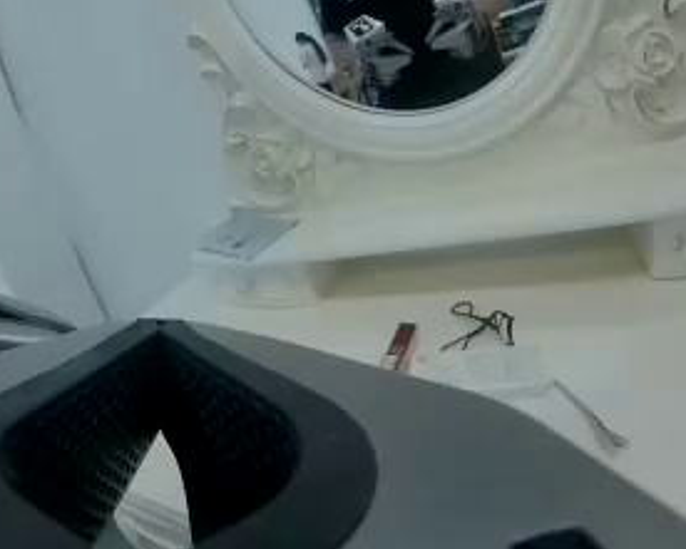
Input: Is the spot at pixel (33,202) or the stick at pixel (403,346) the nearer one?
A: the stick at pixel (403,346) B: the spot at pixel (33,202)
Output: A
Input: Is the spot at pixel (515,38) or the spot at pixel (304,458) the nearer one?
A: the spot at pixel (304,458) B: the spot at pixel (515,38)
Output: A
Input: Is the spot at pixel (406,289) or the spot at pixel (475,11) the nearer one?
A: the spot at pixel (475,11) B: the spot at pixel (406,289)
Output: A
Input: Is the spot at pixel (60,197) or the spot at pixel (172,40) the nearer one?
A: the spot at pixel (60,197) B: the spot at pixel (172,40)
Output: B
